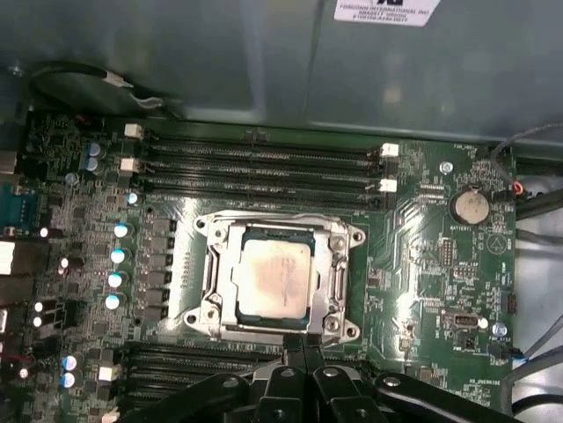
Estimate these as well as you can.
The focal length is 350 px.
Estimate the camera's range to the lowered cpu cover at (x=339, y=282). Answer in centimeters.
20 centimeters

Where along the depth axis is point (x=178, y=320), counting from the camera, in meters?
0.20 meters

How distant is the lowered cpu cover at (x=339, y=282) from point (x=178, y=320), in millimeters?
96 millimeters

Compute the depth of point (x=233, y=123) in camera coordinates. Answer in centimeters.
22 centimeters

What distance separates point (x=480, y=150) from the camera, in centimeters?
21 centimeters

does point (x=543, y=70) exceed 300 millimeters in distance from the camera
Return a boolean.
false

